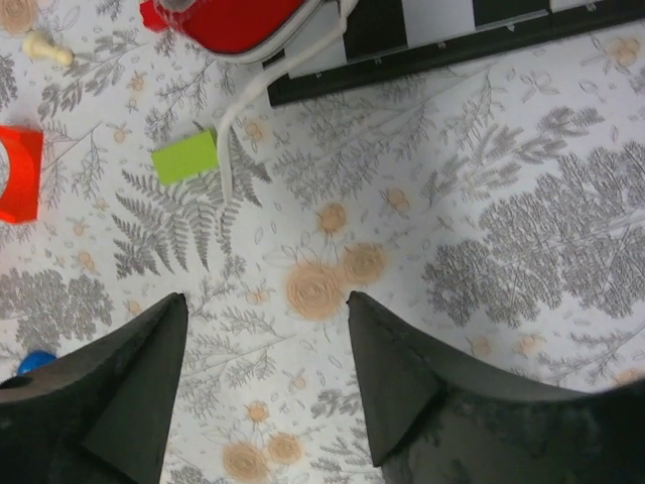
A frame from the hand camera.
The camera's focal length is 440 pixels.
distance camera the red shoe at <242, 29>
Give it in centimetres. 22.8 cm.
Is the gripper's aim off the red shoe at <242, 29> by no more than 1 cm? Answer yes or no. No.
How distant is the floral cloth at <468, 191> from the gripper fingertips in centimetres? 18.9 cm.
